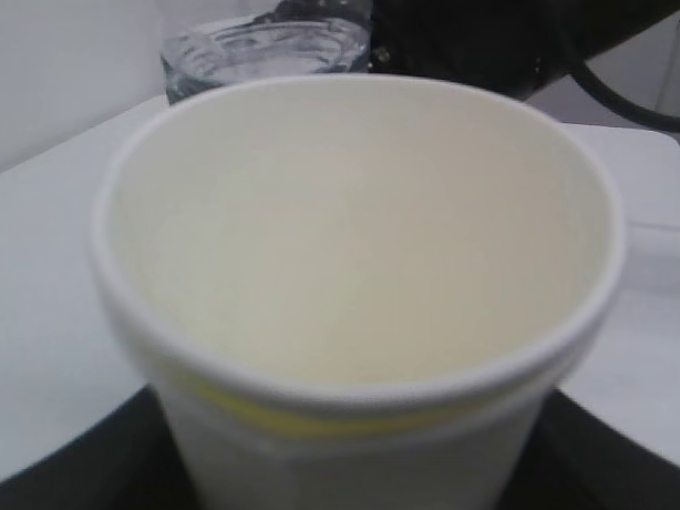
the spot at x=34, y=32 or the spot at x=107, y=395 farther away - The spot at x=34, y=32
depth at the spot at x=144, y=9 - 621 millimeters
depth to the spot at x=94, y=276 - 338 millimeters
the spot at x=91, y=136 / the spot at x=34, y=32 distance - 104 millimeters
